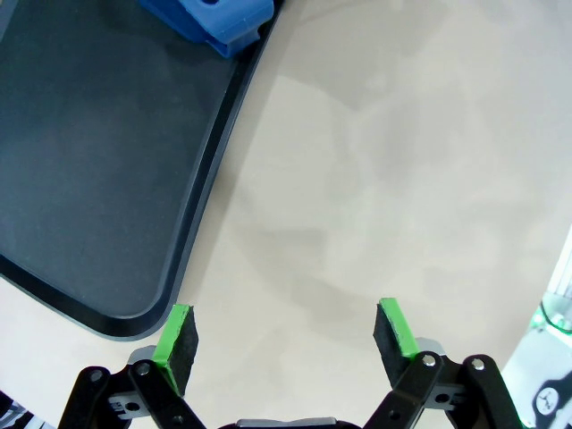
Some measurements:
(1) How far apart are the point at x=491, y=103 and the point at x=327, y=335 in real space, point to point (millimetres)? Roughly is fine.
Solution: ~213 mm
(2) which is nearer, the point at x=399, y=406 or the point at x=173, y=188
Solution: the point at x=399, y=406
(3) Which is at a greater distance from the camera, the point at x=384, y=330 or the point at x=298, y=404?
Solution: the point at x=298, y=404
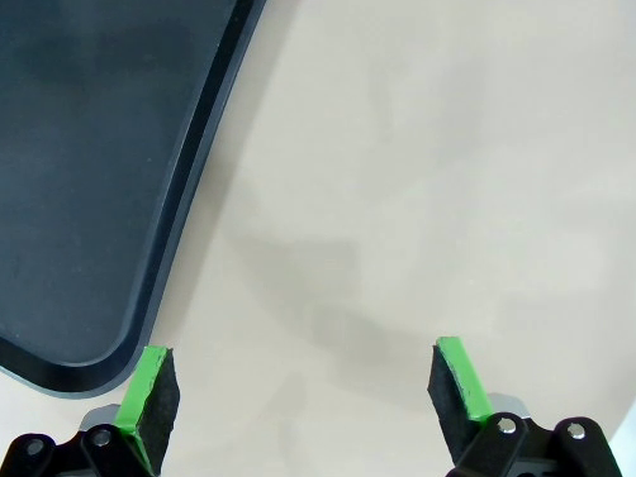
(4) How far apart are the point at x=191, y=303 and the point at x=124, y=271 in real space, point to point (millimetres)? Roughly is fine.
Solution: ~37 mm
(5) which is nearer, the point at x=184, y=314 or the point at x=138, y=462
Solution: the point at x=138, y=462
